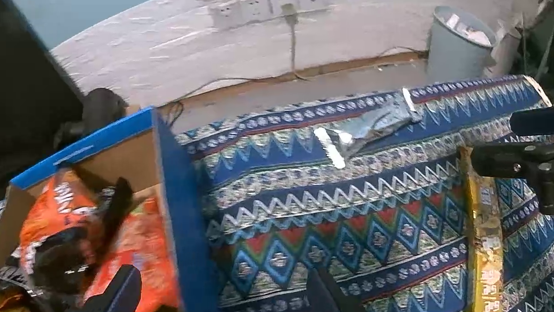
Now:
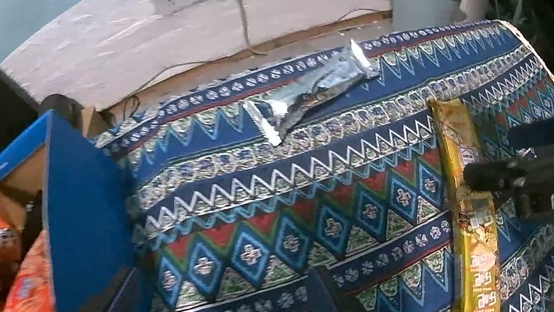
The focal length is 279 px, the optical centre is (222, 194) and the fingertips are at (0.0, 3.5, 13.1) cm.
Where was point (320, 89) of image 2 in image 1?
[379, 127]
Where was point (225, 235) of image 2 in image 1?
[297, 236]
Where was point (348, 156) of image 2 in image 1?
[393, 184]
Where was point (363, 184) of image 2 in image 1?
[404, 208]
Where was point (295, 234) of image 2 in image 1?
[351, 242]
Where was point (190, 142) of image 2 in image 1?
[268, 155]
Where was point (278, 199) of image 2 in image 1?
[339, 212]
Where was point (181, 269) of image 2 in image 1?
[258, 261]
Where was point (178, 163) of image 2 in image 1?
[258, 172]
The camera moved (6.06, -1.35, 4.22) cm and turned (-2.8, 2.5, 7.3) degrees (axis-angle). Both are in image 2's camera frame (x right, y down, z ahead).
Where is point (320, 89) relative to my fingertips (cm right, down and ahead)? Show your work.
Same point in image 1: (379, 127)
Lens distortion: too large to triangulate
Depth ≈ 23.0 cm
Right of the camera ≈ 9.0 cm
Down from the camera ≈ -9.6 cm
From the fingertips = (right, down, depth) - fingertips = (9.0, -9.6, 23.0) - (0.0, 3.5, 13.1) = (9.0, -13.1, 9.9) cm
Is that point where the fingertips would close? no
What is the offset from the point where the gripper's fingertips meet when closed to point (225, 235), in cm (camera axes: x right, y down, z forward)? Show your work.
Same point in image 1: (297, 236)
Lens distortion: small
Corrected for the turn = (297, 236) rotated by (2.8, -2.5, -7.3) degrees = (288, 213)
Shift in x = 288 - 225 = 63 px
Pixels from centre = 288 - 222 = 66 px
Depth = (focal length × move right - pixels from centre × move ahead) / shift = (279 × 6.06 - 66 × 4.22) / 63 = (1690.74 - 278.52) / 63 = 1412.22 / 63 = 22.4 cm
Right of the camera = (x - centre x) × depth / focal length = (225 - 222) × 22.4 / 279 = 0.2 cm
Down from the camera = (y - centre y) × depth / focal length = (235 - 194) × 22.4 / 279 = 3.3 cm
From the fingertips = (right, down, depth) - fingertips = (0.2, 3.3, 22.4) - (0.0, 3.5, 13.1) = (0.2, -0.2, 9.3) cm
Is that point where the fingertips would close? no
